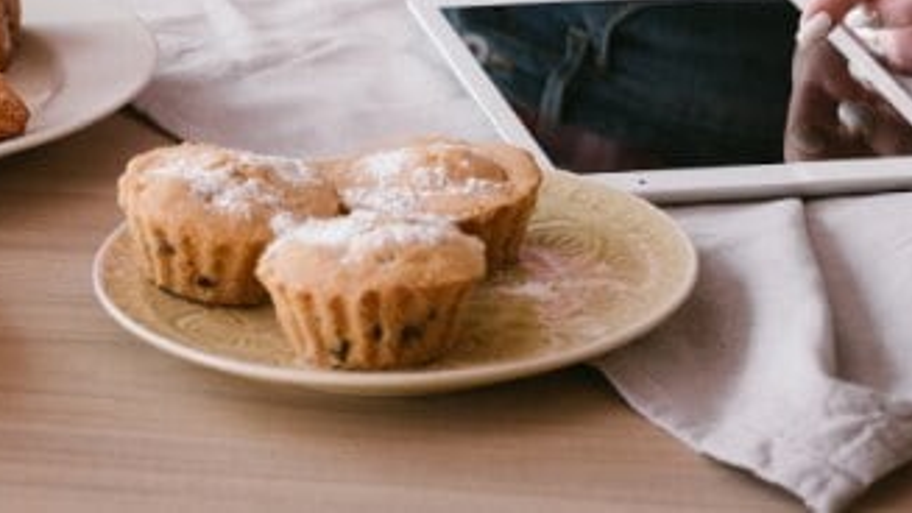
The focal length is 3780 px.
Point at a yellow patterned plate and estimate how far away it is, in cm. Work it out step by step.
Pixel: (511, 313)
Endpoints: (126, 330), (695, 269)
Size in pixels = √((695 − 126)² + (330 − 269)²) = 572 px
Real size ≈ 20.9 cm
Distance = focal length × real size / size in pixels = 3780 × 20.9 / 572 = 138.1 cm
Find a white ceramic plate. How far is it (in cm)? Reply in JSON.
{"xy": [46, 71], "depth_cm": 163.4}
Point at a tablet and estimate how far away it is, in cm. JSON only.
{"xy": [687, 87], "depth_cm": 161.4}
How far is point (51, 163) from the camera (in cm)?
157.1
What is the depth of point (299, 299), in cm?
132.0
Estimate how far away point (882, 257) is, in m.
1.450
